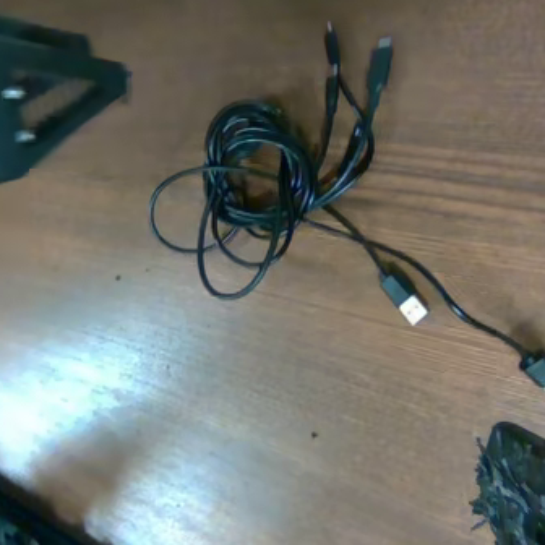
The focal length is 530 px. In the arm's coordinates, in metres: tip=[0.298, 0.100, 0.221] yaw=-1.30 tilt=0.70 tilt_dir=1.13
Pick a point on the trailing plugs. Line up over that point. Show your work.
Trailing plugs: at (407, 305)
Spot straight below the gripper: (460, 318)
Offset right in the picture ≈ -0.028 m
Offset up in the picture ≈ 0.006 m
Picture right, in the arm's axes = (cos(yaw), sin(yaw)) = (cos(-1.30), sin(-1.30)) = (0.267, -0.964)
Picture up, in the arm's axes = (-sin(yaw), cos(yaw)) = (0.964, 0.267)
Move = offset right × picture right + offset up × picture up = -0.028 × (0.267, -0.964) + 0.006 × (0.964, 0.267) = (-0.002, 0.029) m
Goal = tip + move = (0.298, 0.100) + (-0.002, 0.029) = (0.296, 0.129) m
Distance to move = √((-0.002)² + 0.029²) = 0.029 m
Lined up already (within 0.02 m)? 0.029 ≥ 0.02, so no
